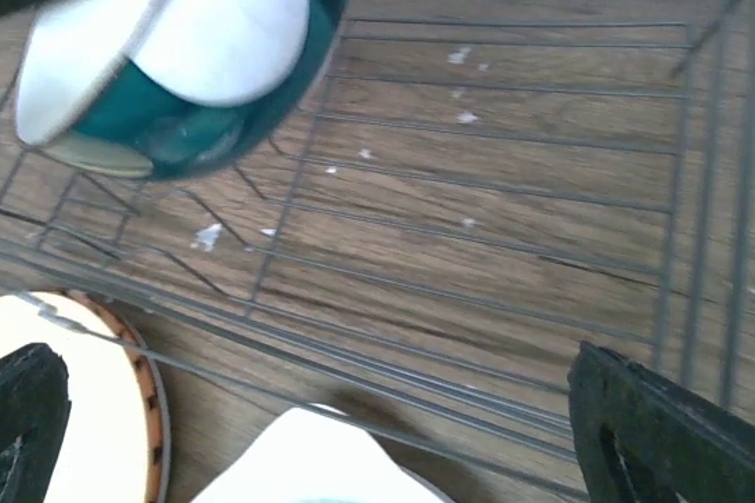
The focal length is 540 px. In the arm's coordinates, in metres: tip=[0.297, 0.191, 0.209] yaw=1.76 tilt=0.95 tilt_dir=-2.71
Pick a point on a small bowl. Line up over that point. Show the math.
Small bowl: at (156, 76)
Going straight down, the gripper lands at: (444, 430)
Gap right in the image ≈ -0.027 m
Gap up in the image ≈ 0.056 m
Image right, in the arm's axes = (cos(yaw), sin(yaw)) = (cos(1.76), sin(1.76)) = (-0.188, 0.982)
Image up, in the arm's axes = (-sin(yaw), cos(yaw)) = (-0.982, -0.188)
Move = gap right · image right + gap up · image up = -0.027 · (-0.188, 0.982) + 0.056 · (-0.982, -0.188) = (-0.050, -0.037) m
New position = tip + move = (0.297, 0.191) + (-0.050, -0.037) = (0.247, 0.154) m
Length of the move = √((-0.050)² + (-0.037)²) = 0.062 m
Lined up to begin with (within 0.02 m)? 0.062 ≥ 0.02, so no
